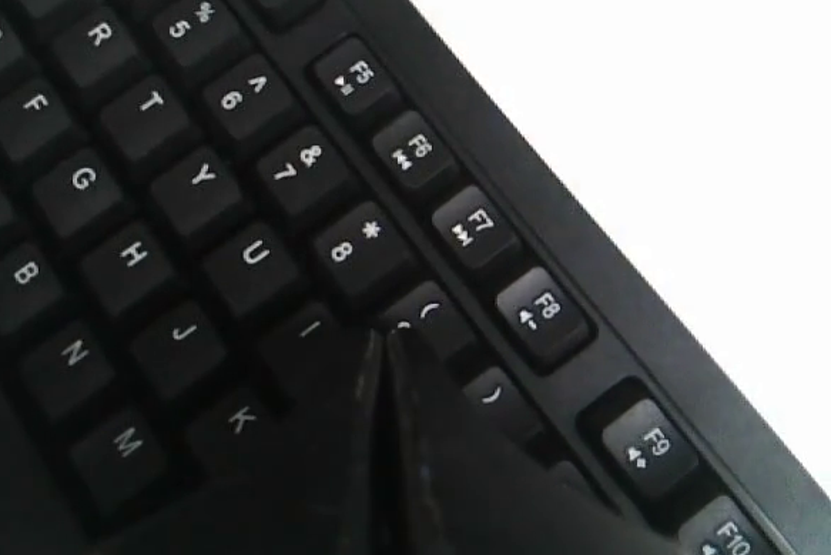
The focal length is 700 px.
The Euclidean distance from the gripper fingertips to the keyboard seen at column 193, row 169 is 0.059 meters.
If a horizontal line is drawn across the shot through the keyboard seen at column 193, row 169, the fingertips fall below it.
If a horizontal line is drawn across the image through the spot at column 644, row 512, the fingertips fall above it.
